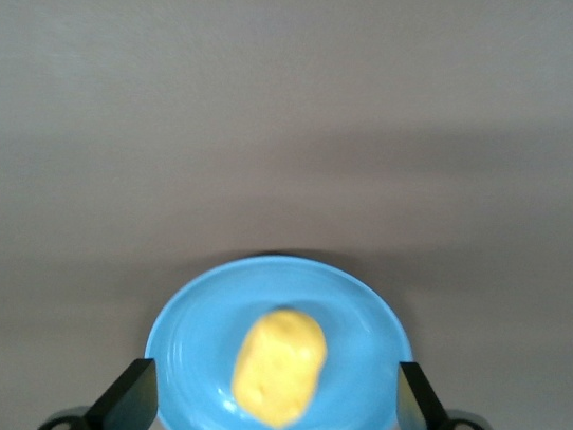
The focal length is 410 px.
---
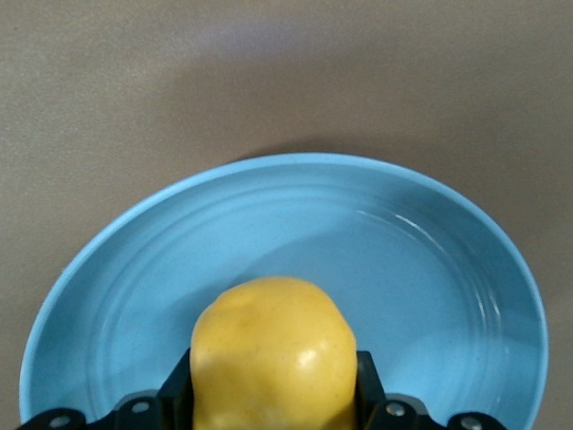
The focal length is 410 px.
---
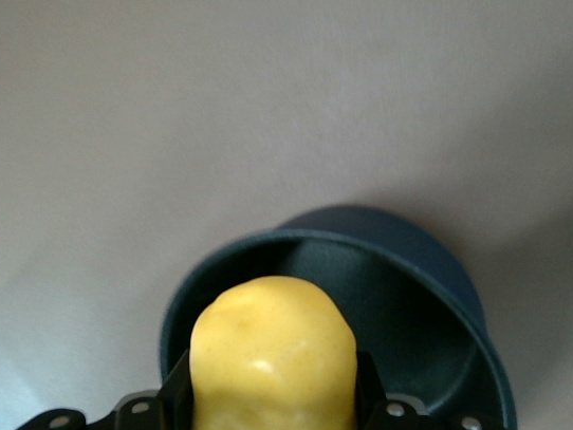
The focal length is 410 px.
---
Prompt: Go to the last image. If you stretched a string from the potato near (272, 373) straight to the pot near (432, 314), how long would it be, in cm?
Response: roughly 15 centimeters

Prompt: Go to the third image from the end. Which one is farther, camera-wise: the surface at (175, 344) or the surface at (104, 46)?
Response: the surface at (175, 344)

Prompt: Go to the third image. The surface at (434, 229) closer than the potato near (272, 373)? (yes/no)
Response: no

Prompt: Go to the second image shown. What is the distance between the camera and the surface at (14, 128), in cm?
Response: roughly 14 centimeters

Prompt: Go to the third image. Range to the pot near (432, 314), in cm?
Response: roughly 23 centimeters

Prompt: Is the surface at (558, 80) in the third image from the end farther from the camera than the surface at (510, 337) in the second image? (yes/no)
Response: yes

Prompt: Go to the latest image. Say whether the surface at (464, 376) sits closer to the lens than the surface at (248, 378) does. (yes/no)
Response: no

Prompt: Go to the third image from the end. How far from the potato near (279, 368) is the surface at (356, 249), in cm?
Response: roughly 9 centimeters

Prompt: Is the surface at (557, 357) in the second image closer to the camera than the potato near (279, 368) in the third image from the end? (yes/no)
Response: yes

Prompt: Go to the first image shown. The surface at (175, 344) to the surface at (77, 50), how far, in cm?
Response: roughly 21 centimeters

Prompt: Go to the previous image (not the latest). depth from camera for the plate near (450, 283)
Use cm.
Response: roughly 16 centimeters

